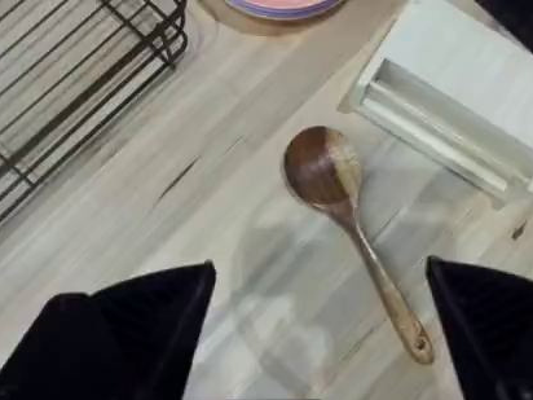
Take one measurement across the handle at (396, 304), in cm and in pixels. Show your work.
Real span: about 14.5 cm
Edge pixels: (354, 225), (428, 364)
Span in pixels = sqrt((428 - 354)^2 + (364 - 225)^2) = 157 px
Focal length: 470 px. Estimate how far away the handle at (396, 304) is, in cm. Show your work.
Depth = focal length * real span / span in pixels = 470 * 14.5 / 157 = 43.4 cm
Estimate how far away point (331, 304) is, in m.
0.442
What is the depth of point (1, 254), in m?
0.425
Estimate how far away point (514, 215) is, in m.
0.465
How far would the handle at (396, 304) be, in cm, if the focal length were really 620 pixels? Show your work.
Depth = focal length * real span / span in pixels = 620 * 14.5 / 157 = 57.3 cm
